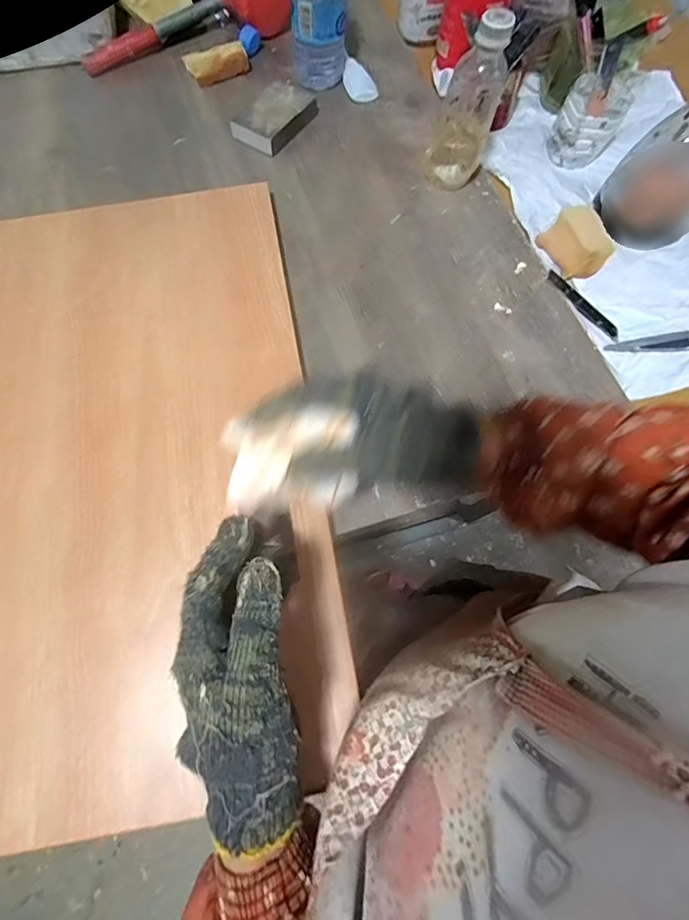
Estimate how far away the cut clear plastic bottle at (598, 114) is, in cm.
53.8
